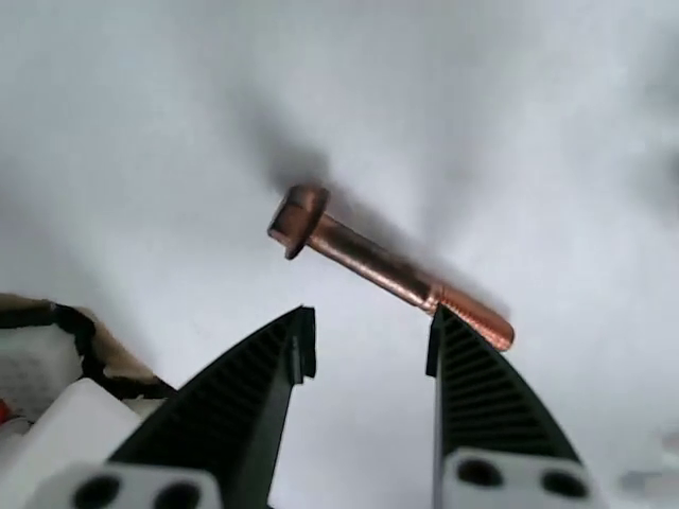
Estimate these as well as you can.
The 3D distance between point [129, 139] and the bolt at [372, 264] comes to eight centimetres.
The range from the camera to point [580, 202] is twelve centimetres.
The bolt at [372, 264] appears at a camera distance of fourteen centimetres.
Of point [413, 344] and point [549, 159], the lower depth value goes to point [549, 159].
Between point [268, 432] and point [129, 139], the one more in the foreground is point [268, 432].
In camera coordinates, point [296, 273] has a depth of sixteen centimetres.
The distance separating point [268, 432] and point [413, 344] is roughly seven centimetres.
